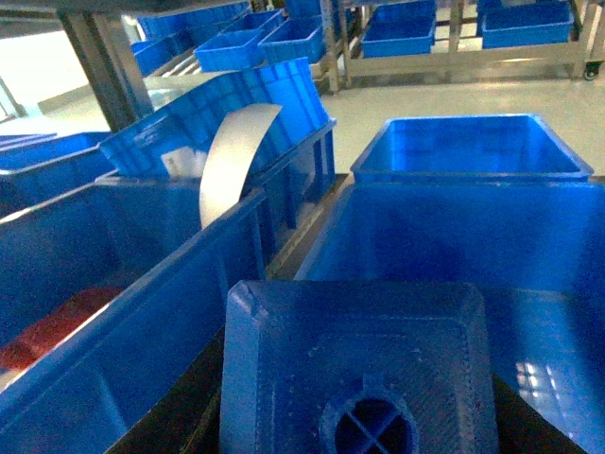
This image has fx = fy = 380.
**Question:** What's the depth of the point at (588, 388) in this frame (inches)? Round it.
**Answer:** Estimated at 16 in.

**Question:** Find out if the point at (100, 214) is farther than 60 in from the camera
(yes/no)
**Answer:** no

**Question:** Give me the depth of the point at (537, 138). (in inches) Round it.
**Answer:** 29 in from the camera.

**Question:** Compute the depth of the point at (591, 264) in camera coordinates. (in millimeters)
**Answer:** 453 mm from the camera.

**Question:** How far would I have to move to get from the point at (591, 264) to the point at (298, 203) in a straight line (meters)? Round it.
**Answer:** Around 0.50 m, point to point.

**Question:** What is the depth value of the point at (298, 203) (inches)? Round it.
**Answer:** I'd estimate 31 in.

